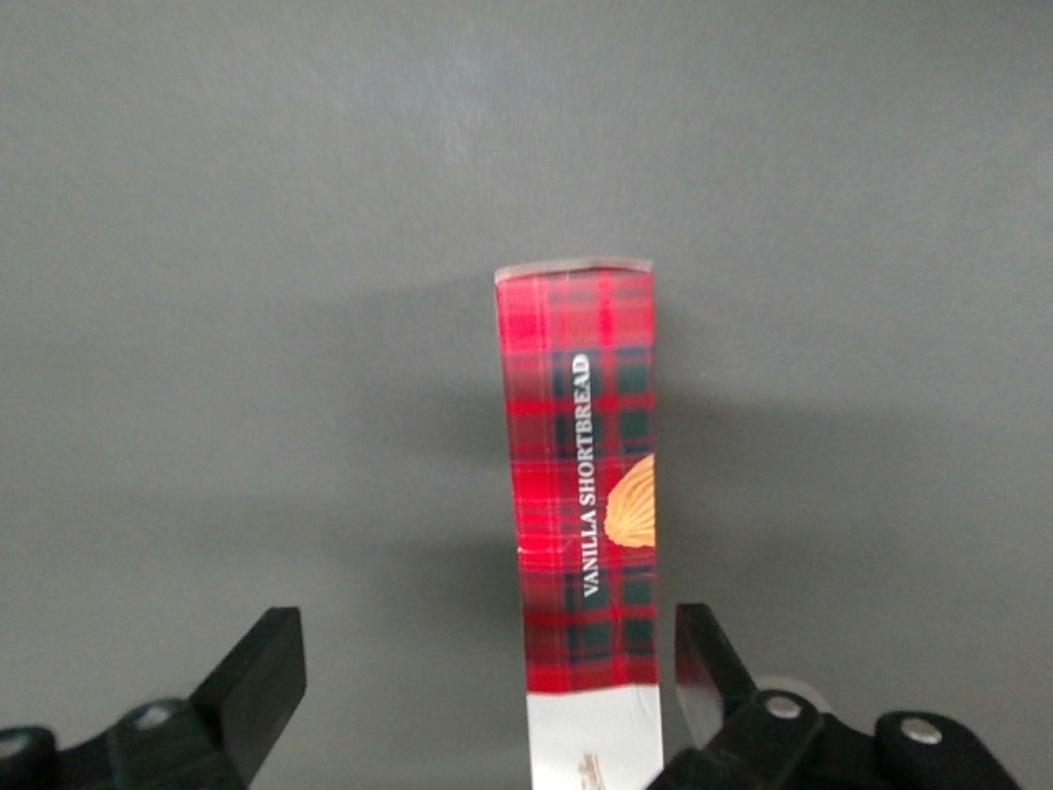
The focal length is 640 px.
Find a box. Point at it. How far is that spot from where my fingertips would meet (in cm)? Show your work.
Where the fingertips would meet: pixel (483, 608), depth ≈ 16.3 cm
Box: pixel (576, 320), depth ≈ 16.8 cm
Forward = object depth − fingertip depth = 16.8 − 16.3 = 0.5 cm
Right of the fingertips ≈ 2.4 cm
Down from the fingertips ≈ -7.4 cm
Total distance = √(forward² + right² + down²) = √(0.5² + 2.4² + (-7.4)²) = 7.8 cm
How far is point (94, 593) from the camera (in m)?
0.302
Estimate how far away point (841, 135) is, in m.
0.253
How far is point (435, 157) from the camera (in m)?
0.258
